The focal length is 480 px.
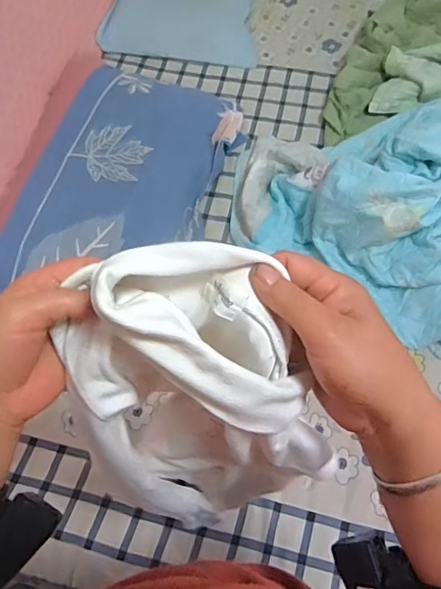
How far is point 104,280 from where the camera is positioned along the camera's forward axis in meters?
0.261

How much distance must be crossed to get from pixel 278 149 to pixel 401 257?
0.363 m

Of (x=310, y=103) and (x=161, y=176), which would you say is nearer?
(x=161, y=176)

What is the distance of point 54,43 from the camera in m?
1.139

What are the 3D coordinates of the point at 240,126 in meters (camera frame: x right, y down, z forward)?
(0.051, -0.426, 1.218)

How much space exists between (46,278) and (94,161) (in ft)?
2.623

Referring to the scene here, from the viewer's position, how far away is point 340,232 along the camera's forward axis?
0.965m

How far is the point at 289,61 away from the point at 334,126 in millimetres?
285

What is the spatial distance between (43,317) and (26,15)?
102.5 cm

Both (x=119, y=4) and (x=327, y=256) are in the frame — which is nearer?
(x=327, y=256)

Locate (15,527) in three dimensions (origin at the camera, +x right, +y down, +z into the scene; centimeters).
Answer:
(-12.4, 14.1, 29.6)

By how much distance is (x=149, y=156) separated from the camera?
1077mm

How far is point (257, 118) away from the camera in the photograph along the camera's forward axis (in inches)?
49.07

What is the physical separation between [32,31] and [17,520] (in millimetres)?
1097

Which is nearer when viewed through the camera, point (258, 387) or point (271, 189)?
point (258, 387)

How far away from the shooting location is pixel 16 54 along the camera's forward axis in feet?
3.366

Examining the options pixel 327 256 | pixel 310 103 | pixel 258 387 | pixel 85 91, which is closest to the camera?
pixel 258 387

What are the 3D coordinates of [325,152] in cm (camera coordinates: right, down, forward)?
(23.9, -32.4, 109.8)

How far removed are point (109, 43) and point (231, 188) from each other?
22.22 inches

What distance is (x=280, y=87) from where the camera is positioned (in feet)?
4.255

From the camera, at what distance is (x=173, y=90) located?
3.940 ft

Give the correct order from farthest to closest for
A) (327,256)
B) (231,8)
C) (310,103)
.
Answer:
(231,8) → (310,103) → (327,256)

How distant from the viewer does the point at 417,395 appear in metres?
0.274
